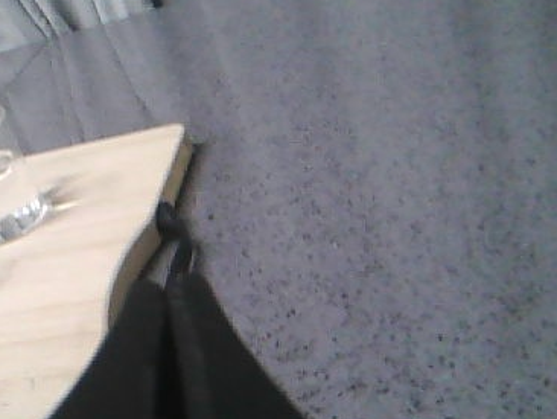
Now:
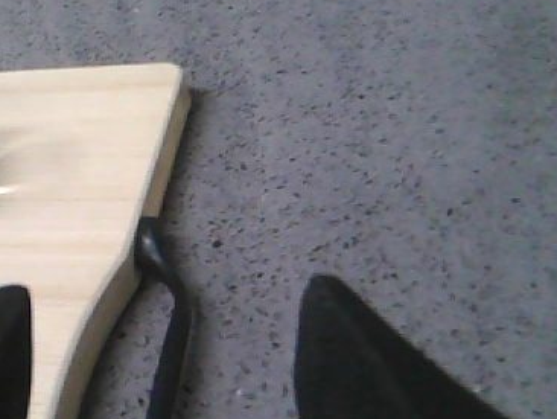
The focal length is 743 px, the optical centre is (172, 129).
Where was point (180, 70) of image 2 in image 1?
[183, 128]
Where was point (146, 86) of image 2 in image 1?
[160, 138]
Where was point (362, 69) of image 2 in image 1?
[307, 114]
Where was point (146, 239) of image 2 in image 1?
[163, 211]
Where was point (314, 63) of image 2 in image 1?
[276, 116]
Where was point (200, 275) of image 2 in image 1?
[200, 233]
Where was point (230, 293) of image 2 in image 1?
[219, 238]
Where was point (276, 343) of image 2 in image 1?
[246, 254]
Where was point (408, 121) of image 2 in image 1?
[334, 136]
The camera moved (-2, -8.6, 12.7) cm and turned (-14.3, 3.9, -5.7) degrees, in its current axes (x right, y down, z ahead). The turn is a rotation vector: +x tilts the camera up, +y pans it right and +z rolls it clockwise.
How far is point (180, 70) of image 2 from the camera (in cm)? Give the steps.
Same point in image 1: (183, 128)
Lens distortion: small
Without the rotation = (183, 128) rotated by (14.3, -3.9, 5.7) degrees = (141, -63)
Disparity in y = -63 − 70 = -133 px
Pixels from centre = -63 − 129 = -192 px
Depth = (focal length × move down − pixels from centre × move ahead) / disparity = (743 × (-8.6) − (-192) × 12.7) / (-133) = (-6389.8 − (-2438.4)) / (-133) = -3951.4 / (-133) = 29.7 cm
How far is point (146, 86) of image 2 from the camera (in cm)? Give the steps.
Same point in image 1: (160, 138)
Lens distortion: small
Without the rotation = (160, 138) rotated by (14.3, -3.9, 5.7) degrees = (117, -55)
Disparity in y = -55 − 86 = -141 px
Pixels from centre = -55 − 129 = -184 px
Depth = (focal length × move down − pixels from centre × move ahead) / disparity = (743 × (-8.6) − (-184) × 12.7) / (-141) = (-6389.8 − (-2336.8)) / (-141) = -4053 / (-141) = 28.7 cm
